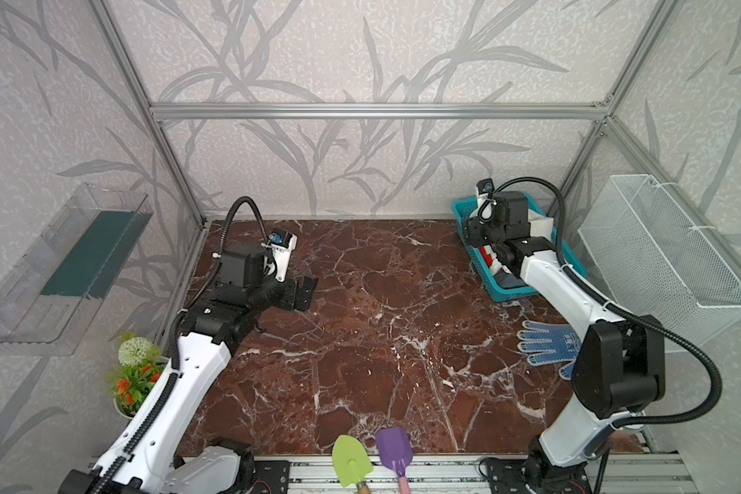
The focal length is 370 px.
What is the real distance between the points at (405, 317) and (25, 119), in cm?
89.0
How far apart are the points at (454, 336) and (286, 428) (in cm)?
47.1
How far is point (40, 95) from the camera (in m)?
0.66
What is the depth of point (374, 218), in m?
1.27
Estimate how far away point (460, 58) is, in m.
0.90
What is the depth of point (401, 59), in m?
0.90
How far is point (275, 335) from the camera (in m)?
0.97
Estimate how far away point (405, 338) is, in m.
0.96
